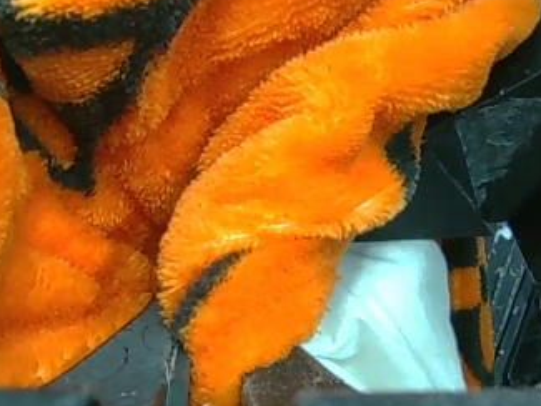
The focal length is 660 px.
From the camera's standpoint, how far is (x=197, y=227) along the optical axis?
0.101 m

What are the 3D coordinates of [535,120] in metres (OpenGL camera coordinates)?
(0.062, 0.020, -0.159)

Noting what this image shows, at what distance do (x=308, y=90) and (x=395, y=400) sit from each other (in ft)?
0.264

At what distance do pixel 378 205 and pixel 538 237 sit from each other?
0.086 metres

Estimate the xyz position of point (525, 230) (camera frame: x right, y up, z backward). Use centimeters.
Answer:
(7.0, -0.8, -18.8)

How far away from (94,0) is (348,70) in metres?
0.043

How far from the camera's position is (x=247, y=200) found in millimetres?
103

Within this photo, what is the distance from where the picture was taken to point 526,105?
15.5 cm

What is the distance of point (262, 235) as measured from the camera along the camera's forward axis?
0.327 feet

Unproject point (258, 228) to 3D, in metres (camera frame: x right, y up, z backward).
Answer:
(-0.002, -0.004, -0.100)

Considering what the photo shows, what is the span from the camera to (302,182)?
10.5 centimetres

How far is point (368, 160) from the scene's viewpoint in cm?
11.7

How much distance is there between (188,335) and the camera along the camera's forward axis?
92mm

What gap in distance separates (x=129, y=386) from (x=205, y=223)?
0.105 ft

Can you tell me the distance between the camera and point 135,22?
10.0 centimetres

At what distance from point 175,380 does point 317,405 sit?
49mm

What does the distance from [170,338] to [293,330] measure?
1.8cm

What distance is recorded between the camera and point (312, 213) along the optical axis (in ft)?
0.345
